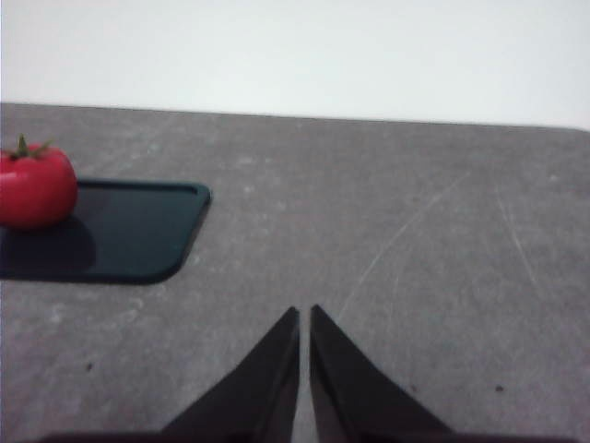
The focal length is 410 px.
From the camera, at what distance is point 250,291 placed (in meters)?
0.316

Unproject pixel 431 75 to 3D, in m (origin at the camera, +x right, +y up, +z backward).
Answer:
(0.203, 0.228, -0.655)

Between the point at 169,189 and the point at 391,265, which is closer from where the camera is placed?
the point at 391,265

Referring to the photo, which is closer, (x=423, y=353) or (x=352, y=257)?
(x=423, y=353)

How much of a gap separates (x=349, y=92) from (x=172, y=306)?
489 mm

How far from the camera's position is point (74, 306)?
0.969ft

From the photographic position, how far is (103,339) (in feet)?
0.890

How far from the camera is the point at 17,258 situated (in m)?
0.333

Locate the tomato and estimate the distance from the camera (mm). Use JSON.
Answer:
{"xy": [36, 185], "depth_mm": 341}

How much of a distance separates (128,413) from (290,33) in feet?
1.841

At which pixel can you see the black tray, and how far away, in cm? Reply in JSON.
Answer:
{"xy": [130, 235], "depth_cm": 36.7}

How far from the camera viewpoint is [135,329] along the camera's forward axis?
11.00 inches

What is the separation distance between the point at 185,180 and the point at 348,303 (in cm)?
25.7

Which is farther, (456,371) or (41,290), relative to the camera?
(41,290)

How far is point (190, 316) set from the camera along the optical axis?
0.291m

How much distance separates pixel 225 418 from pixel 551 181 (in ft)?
1.802

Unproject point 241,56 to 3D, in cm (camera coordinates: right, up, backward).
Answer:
(-9.5, 25.3, -64.5)

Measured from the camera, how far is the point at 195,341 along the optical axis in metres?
0.272

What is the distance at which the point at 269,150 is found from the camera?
0.560 m
